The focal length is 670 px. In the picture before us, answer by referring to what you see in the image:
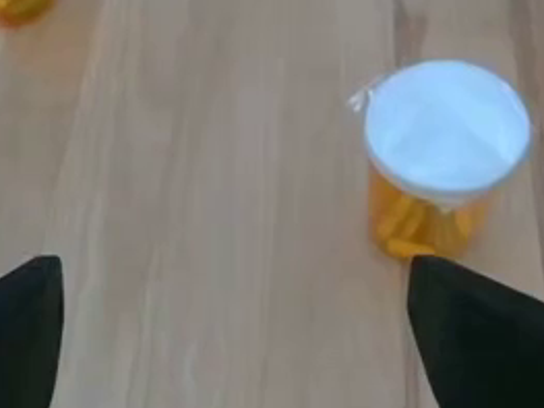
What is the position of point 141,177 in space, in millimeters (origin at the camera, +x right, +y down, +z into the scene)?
(-55, -11, 274)

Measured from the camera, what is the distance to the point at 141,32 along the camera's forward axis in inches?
12.19

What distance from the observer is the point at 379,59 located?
292 mm

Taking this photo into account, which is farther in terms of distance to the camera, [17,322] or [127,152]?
[127,152]

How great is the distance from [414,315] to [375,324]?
0.133 meters

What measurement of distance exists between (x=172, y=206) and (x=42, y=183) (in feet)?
0.194

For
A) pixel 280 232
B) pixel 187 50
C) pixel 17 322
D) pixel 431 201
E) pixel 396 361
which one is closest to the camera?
pixel 17 322

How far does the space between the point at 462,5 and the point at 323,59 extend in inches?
2.56

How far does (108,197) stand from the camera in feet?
0.887

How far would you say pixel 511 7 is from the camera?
11.78 inches

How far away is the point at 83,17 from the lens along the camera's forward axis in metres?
0.317

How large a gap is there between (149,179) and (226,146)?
1.36 inches

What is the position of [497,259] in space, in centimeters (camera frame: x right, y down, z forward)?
(7.8, 1.9, 24.9)

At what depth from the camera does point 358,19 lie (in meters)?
0.302

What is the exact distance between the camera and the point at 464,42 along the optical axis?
292 millimetres

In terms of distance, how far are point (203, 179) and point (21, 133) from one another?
89 millimetres

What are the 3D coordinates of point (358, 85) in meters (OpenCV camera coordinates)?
(0.035, -0.050, 0.287)

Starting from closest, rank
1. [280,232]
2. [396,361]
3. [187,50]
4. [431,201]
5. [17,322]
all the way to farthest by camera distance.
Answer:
[17,322]
[431,201]
[396,361]
[280,232]
[187,50]

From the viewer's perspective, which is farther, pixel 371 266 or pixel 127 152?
pixel 127 152

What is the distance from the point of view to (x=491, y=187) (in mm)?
192

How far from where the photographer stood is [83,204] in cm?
26.9

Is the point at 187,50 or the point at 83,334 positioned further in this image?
the point at 187,50
